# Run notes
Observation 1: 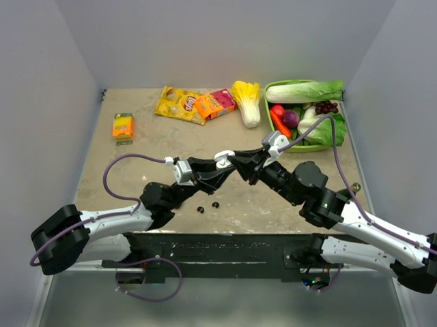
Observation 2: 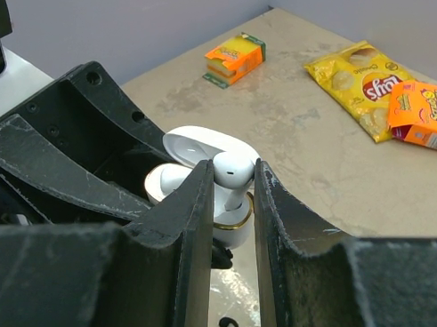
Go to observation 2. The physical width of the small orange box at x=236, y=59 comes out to 8.7 centimeters.
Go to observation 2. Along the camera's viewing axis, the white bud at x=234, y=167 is 14.7 centimeters out.
